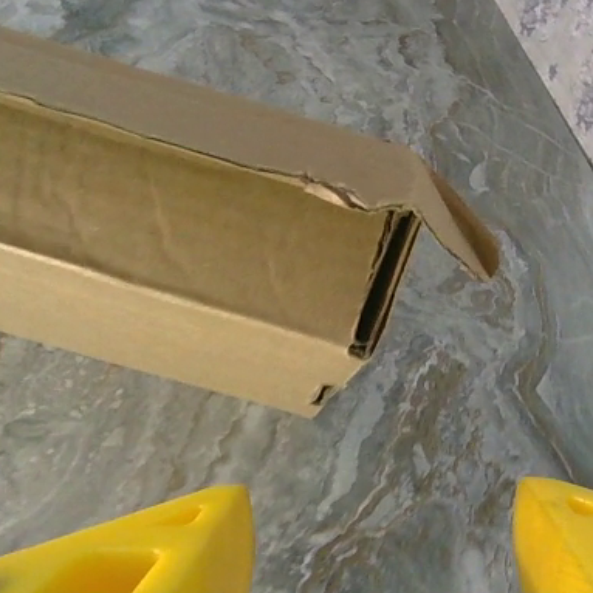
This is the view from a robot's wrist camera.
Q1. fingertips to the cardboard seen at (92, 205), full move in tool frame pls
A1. left 7.0 cm, up 2.7 cm, forward 7.0 cm

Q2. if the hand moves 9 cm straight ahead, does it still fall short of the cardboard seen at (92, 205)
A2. no

